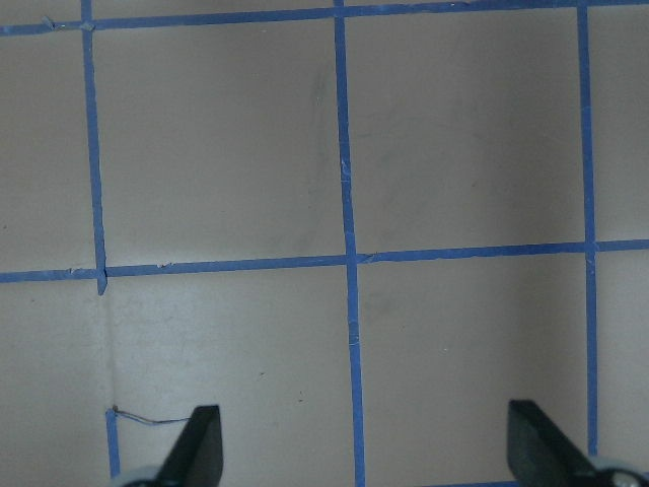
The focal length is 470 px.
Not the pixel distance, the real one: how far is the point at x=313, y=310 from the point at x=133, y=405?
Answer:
I'd say 8.1 inches.
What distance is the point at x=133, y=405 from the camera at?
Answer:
Close to 18.6 inches.
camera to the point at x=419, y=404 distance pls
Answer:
Looks like 18.7 inches.
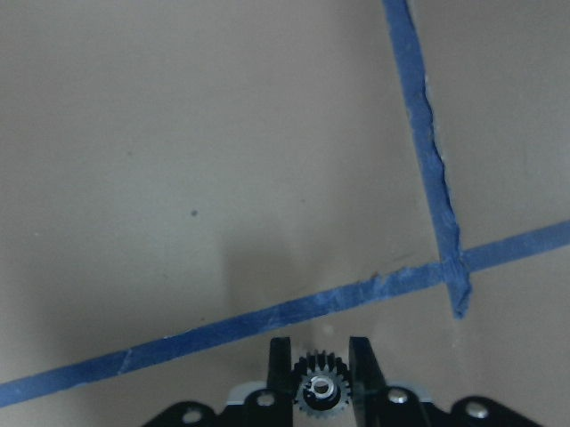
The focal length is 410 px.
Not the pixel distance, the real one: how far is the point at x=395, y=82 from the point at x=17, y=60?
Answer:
I'd say 5.5 inches.
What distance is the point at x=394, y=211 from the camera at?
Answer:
Close to 6.4 inches.
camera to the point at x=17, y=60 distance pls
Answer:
Looks like 5.9 inches.
